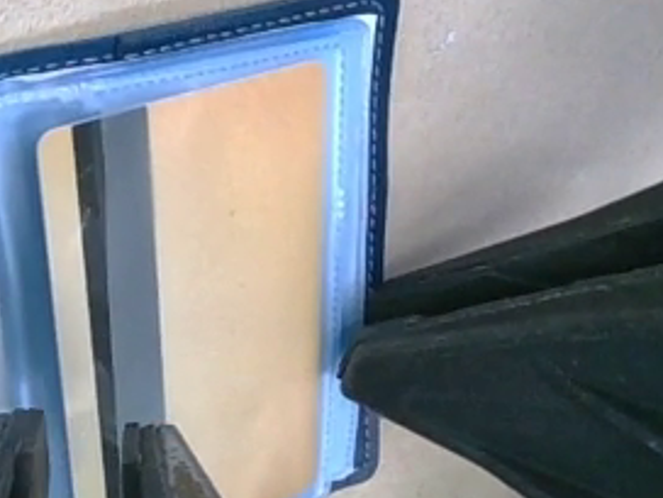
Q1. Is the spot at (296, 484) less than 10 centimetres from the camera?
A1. Nope

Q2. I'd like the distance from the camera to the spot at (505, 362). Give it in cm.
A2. 18.2

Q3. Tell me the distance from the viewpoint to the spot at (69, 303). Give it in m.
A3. 0.163

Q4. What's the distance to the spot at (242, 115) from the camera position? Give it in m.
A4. 0.176

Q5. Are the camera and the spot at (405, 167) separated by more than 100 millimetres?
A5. Yep

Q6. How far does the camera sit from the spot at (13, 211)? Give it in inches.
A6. 6.0

